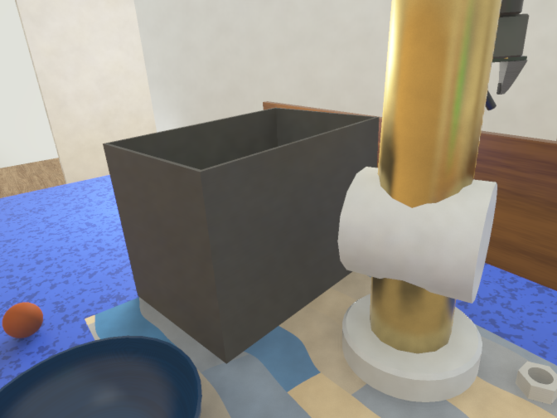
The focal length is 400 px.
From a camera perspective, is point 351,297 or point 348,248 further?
point 351,297

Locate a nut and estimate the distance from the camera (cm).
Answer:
(541, 376), 38.4 cm

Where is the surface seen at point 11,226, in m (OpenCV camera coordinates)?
(-0.552, 0.037, 0.824)

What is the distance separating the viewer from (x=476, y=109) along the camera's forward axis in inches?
12.27

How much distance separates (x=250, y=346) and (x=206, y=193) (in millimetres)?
201

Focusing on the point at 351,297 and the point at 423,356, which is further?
the point at 351,297

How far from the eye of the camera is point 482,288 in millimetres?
535

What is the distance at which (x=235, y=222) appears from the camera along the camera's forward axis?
15.56 inches

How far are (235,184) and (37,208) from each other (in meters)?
0.737

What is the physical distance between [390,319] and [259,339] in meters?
0.162

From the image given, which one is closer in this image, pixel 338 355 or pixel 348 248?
pixel 348 248

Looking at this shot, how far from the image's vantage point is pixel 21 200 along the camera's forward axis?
3.194 feet

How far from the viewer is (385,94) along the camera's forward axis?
34.6cm

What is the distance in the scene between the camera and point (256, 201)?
1.344 ft

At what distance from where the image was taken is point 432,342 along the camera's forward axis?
1.251 ft

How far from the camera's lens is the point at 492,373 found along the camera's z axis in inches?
15.76

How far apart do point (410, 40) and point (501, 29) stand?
0.363 m

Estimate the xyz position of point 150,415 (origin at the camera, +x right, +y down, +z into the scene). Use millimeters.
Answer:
(-119, 193, 371)
